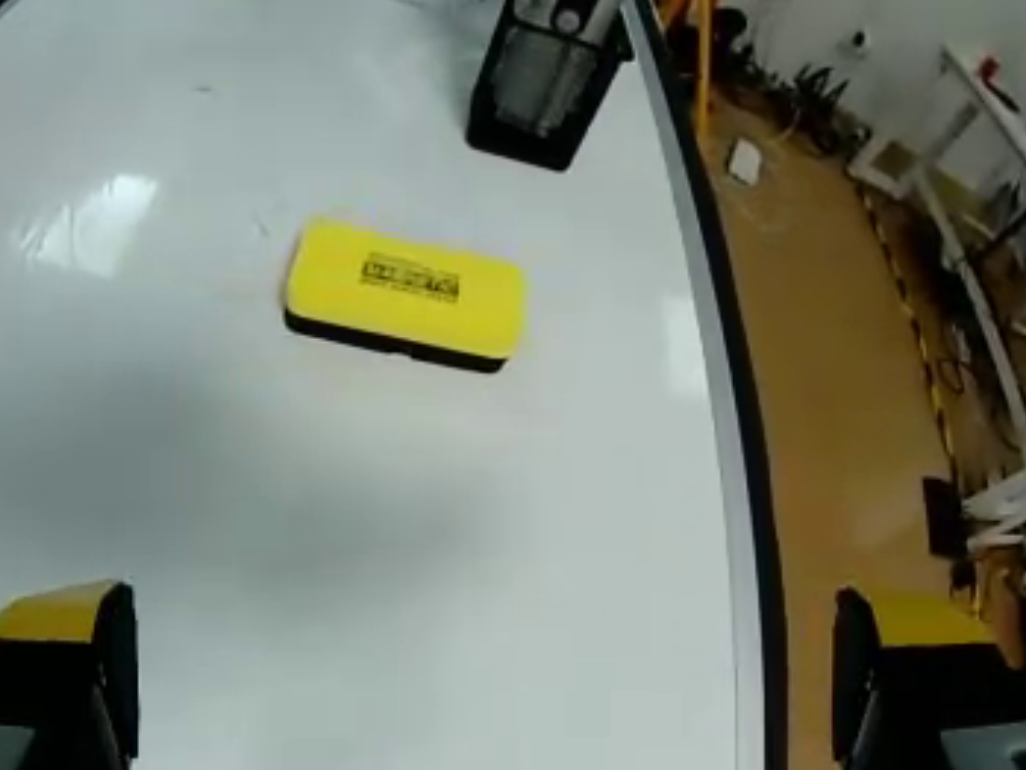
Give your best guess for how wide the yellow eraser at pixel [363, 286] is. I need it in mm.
52 mm
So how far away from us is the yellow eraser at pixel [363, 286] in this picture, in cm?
27.9 cm
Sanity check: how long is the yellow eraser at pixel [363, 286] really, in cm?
10.9 cm
